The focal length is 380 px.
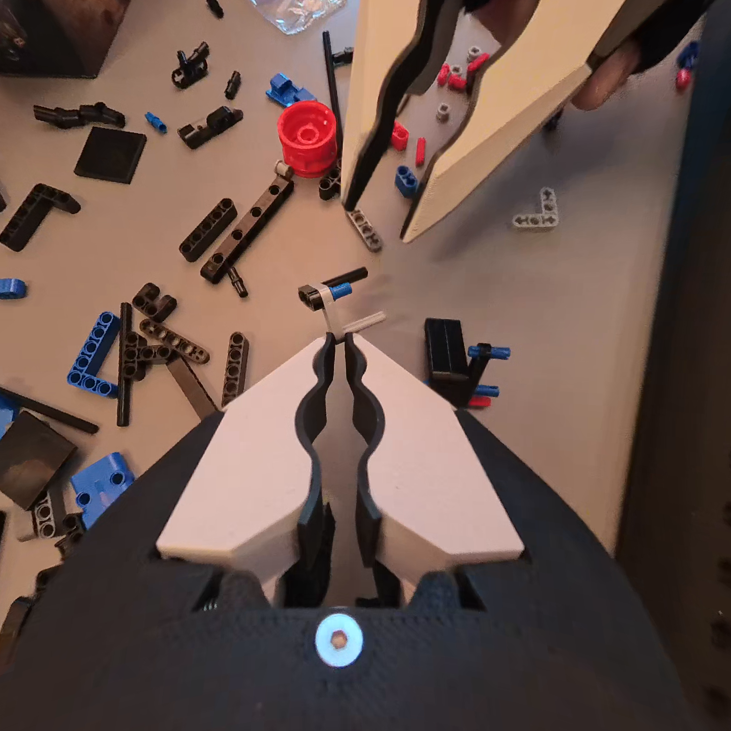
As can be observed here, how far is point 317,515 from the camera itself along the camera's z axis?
0.237 feet

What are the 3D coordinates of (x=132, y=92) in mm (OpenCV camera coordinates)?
(-142, -163, 225)

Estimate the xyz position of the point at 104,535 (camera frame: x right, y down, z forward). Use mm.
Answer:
(-46, 30, 62)

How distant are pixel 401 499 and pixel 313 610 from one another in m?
0.03

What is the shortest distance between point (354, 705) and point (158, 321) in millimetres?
186

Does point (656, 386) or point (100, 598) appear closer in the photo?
point (100, 598)

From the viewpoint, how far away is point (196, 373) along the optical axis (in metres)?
0.18

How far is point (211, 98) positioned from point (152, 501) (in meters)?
0.25

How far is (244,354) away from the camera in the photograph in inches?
7.03

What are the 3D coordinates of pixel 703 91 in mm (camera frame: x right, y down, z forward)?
(181, -147, 224)

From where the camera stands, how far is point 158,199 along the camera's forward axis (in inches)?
8.11

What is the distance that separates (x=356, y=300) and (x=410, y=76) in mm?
93

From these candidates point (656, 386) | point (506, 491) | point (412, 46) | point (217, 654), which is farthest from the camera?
point (656, 386)

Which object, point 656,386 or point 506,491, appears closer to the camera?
point 506,491

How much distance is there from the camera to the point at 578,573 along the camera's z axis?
0.202ft

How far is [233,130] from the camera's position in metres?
0.22

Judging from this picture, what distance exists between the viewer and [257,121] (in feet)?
0.73

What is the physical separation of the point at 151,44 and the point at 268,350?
21.7 centimetres

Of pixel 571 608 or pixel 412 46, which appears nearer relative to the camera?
pixel 571 608

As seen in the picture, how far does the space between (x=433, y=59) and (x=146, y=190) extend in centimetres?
16.0

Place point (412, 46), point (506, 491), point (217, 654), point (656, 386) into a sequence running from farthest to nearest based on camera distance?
point (656, 386) → point (412, 46) → point (506, 491) → point (217, 654)

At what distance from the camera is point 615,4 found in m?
0.10

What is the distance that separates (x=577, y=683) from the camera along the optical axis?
4.6cm
